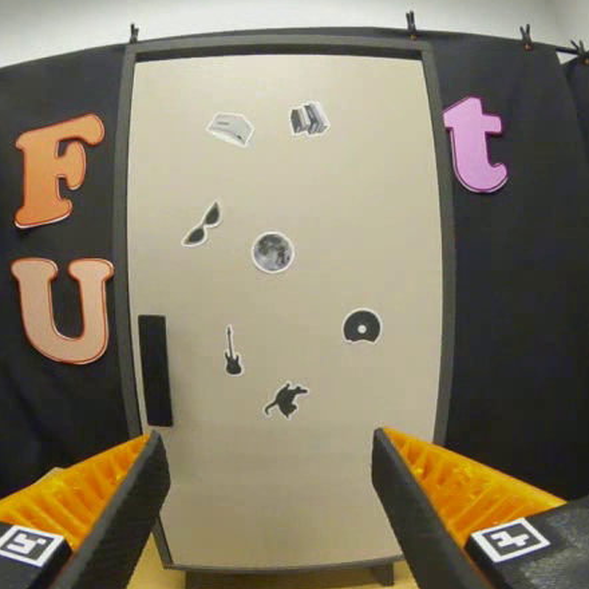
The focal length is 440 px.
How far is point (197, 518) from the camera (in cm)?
42.3
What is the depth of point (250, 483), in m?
0.42
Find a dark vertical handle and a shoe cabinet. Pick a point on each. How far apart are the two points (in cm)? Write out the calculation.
Dark vertical handle: pixel (155, 370), depth: about 40.3 cm
Shoe cabinet: pixel (283, 292), depth: about 42.2 cm
Gap in the image plane: about 15.1 cm
Depth gap = 42.2 - 40.3 = 1.9 cm
Straight-line distance = sqrt(gap in the image plane^2 + depth gap^2) = sqrt(15.1^2 + 1.9^2) = 15.2 cm
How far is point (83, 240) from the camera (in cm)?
95.5
